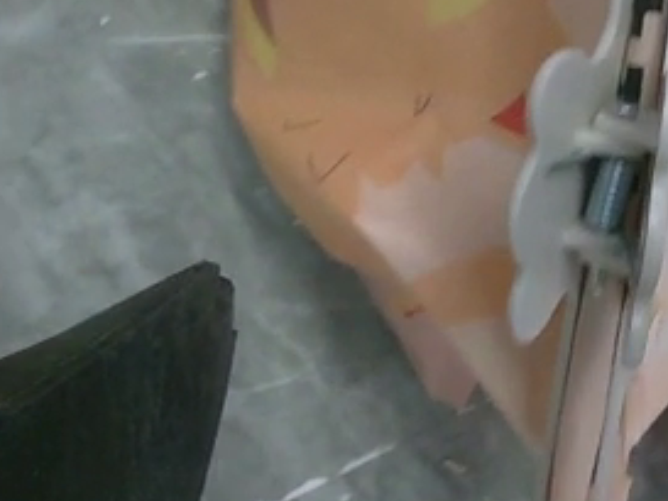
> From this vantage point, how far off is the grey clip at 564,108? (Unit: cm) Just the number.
13.3
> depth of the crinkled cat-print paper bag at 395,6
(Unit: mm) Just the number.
196
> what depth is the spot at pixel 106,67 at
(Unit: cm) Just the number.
28.0
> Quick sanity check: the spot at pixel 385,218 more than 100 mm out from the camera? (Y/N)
Y.
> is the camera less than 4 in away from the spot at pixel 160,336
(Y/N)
N.
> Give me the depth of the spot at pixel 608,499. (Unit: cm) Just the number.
18.0
